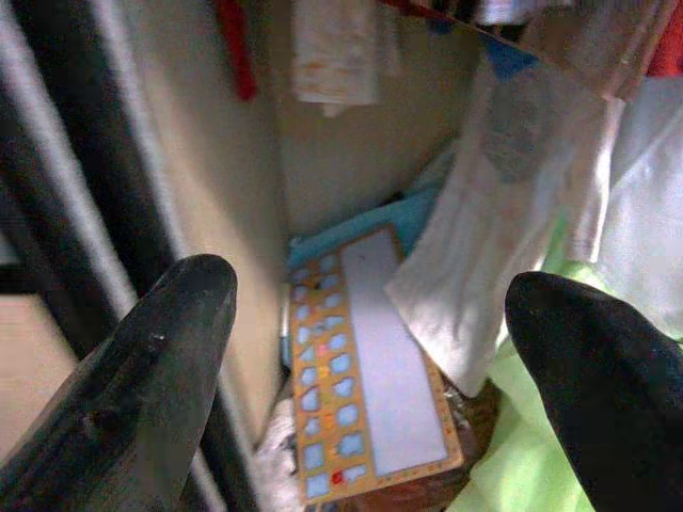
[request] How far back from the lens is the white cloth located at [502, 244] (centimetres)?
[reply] 48.6 centimeters
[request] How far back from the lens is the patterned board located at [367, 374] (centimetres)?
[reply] 60.5 centimeters
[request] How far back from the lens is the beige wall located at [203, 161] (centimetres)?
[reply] 43.0 centimeters
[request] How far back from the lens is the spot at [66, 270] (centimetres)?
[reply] 23.1 centimeters
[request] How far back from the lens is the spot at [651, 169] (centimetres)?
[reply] 41.0 centimeters
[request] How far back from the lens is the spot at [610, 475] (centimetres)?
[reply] 6.7 centimeters
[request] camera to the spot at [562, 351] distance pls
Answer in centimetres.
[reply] 7.9 centimeters
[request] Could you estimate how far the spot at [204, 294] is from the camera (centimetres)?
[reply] 8.4 centimeters
